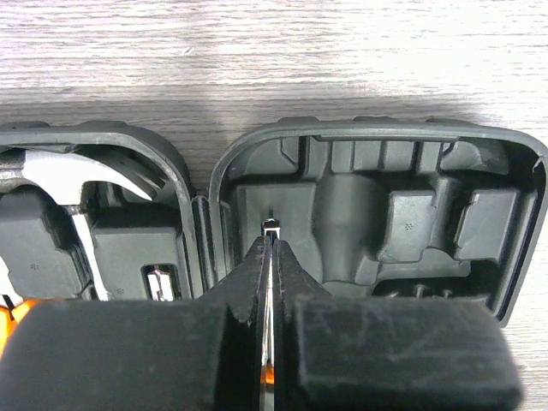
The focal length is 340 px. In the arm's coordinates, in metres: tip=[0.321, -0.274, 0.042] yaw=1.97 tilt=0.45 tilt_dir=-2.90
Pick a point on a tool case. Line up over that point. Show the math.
Tool case: pixel (390, 209)
Where the gripper would land: (266, 219)
Offset right in the image ≈ 0.053 m
Offset up in the image ≈ 0.016 m
Image right, in the arm's axes = (cos(yaw), sin(yaw)) = (cos(1.97), sin(1.97)) = (-0.389, 0.921)
Image up, in the arm's axes = (-sin(yaw), cos(yaw)) = (-0.921, -0.389)
Move = offset right · image right + offset up · image up = 0.053 · (-0.389, 0.921) + 0.016 · (-0.921, -0.389) = (-0.035, 0.043) m
Goal = tip + move = (0.321, -0.274) + (-0.035, 0.043) = (0.286, -0.231) m
Length of the move = √((-0.035)² + 0.043²) = 0.055 m
Lined up already (within 0.02 m)? 0.055 ≥ 0.02, so no
